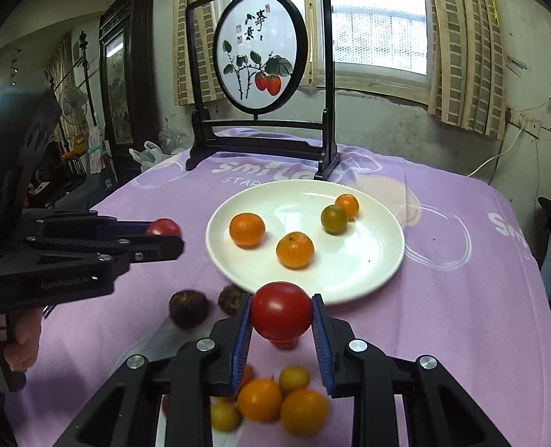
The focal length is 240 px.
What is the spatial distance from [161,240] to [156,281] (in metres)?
0.17

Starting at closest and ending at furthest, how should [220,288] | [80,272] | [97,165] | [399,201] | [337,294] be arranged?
[80,272] < [337,294] < [220,288] < [399,201] < [97,165]

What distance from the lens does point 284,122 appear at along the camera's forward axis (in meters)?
0.48

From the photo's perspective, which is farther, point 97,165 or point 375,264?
point 97,165

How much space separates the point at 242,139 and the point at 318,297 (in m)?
0.52

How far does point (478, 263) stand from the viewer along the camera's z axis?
24.4cm

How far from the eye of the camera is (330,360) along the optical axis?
67 mm

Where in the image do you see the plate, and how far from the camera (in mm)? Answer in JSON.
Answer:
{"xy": [366, 264], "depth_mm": 274}

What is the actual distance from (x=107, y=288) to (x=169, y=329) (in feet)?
0.55

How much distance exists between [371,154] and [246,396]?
1.872ft

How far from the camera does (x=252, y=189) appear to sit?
388 millimetres

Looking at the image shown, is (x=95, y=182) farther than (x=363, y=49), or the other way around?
(x=95, y=182)

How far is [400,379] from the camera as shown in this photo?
5.5cm

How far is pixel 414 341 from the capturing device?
18.7cm

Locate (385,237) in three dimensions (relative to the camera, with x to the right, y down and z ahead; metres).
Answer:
(0.149, 0.018, 0.298)

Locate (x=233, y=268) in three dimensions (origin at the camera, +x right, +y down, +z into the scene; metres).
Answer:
(-0.050, 0.053, 0.273)

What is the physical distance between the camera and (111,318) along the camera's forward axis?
0.761 ft

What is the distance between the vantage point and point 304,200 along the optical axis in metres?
0.39
